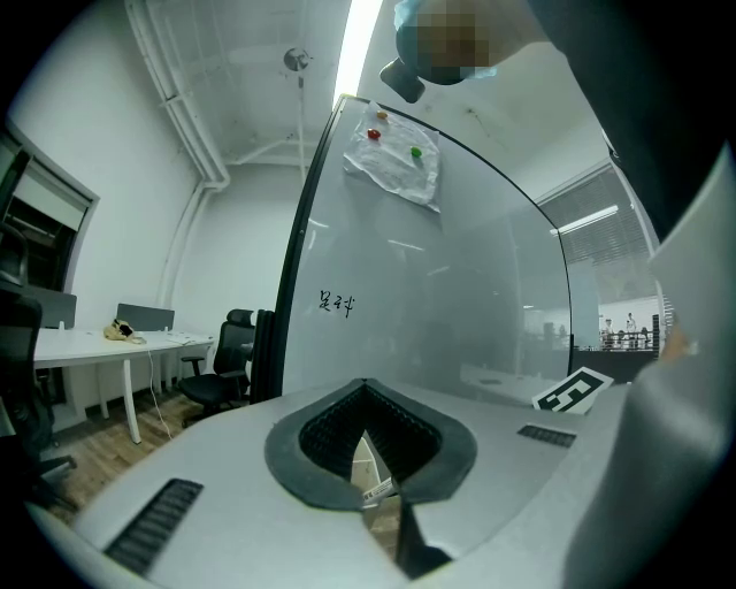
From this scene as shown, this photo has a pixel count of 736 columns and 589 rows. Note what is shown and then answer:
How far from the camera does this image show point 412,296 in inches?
10.58

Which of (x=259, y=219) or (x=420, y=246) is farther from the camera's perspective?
(x=259, y=219)

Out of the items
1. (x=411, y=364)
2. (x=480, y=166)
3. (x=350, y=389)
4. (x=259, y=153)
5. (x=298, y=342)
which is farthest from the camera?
(x=259, y=153)

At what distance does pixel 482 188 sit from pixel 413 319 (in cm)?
43.4

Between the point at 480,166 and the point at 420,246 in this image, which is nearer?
the point at 420,246

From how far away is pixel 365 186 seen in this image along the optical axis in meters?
0.267

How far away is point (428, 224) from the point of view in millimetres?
297

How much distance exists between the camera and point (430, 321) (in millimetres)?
275

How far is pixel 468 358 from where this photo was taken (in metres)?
0.295

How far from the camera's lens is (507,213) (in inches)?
16.21

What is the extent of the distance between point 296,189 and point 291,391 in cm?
268.1

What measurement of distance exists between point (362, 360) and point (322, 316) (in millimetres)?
83

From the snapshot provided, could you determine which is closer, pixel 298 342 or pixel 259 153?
pixel 298 342

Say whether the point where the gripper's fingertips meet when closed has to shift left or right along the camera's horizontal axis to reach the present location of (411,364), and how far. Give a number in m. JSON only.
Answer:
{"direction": "right", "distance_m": 0.063}

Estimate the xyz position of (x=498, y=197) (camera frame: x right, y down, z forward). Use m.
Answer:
(0.402, -0.296, 0.408)

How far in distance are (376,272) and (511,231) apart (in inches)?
18.04

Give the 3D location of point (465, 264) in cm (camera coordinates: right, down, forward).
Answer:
(19.9, -6.2, 31.6)

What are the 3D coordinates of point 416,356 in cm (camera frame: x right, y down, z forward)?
(8.1, 9.7, 26.0)

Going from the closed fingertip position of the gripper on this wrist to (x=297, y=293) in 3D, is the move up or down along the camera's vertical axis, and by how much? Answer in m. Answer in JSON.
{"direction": "up", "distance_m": 0.055}

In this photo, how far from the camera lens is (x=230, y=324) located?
1438 millimetres

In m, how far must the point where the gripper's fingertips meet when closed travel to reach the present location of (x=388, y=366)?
0.146

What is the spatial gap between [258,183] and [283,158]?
545 millimetres

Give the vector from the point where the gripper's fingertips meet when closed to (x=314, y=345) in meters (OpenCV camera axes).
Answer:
(-0.075, 0.013, 0.106)

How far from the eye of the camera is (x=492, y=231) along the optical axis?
36.6 cm

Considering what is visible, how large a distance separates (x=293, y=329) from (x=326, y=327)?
0.042 m

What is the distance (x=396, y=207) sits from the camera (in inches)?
11.02

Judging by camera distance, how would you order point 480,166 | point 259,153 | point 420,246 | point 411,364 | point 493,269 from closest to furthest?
point 411,364, point 420,246, point 493,269, point 480,166, point 259,153
